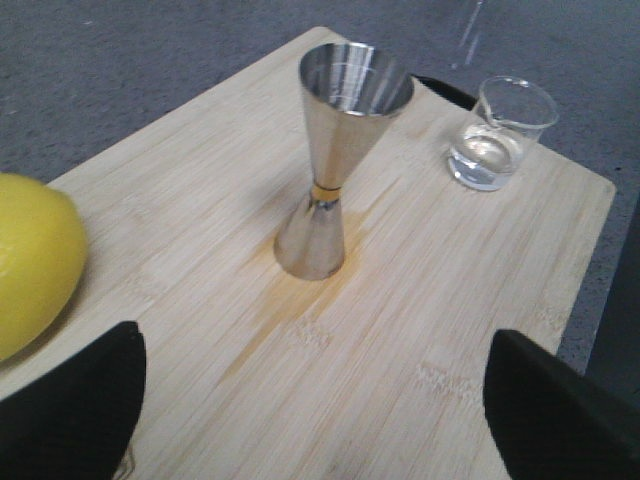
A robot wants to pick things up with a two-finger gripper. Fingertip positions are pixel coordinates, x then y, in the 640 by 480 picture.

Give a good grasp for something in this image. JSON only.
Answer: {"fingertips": [[264, 114], [418, 155]]}

